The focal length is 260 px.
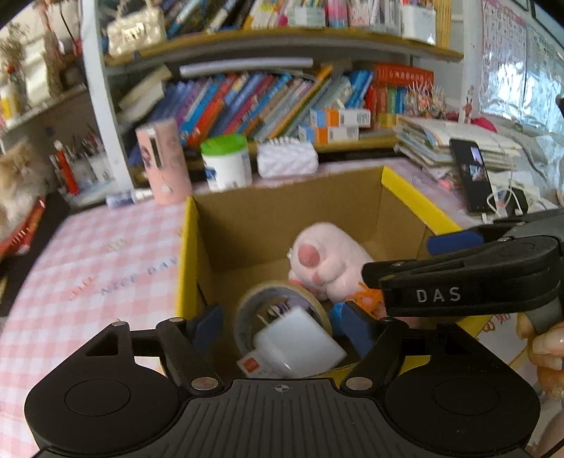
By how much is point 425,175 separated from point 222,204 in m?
0.510

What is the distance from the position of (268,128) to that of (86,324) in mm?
587

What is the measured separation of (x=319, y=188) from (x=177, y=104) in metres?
0.462

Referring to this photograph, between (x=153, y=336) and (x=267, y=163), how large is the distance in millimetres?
483

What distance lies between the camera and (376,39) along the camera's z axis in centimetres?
46.7

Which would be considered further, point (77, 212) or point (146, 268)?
point (77, 212)

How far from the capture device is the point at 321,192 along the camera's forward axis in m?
0.311

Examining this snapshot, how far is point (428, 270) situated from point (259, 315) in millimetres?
165

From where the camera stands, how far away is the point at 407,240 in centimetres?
29.2

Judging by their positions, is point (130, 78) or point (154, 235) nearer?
point (154, 235)

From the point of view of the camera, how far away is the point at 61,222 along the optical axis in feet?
1.668

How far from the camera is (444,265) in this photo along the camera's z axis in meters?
0.111

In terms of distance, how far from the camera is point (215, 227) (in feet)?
0.996

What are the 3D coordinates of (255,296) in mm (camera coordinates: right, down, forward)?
(-25, 47, 231)

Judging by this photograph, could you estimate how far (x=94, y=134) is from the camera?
2.047 ft

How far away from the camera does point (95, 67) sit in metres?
0.348

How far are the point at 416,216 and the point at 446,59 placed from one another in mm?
693

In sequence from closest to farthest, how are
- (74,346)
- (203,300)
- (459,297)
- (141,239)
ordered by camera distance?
(459,297) → (203,300) → (74,346) → (141,239)

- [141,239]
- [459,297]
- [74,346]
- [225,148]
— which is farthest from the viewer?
[225,148]

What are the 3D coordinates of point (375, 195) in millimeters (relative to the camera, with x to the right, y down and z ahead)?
(121, -64, 330)

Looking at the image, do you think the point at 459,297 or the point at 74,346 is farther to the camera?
the point at 74,346

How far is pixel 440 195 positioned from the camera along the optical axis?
0.486 m

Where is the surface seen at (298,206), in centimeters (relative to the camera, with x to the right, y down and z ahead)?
(1.7, -4.4, 31.4)
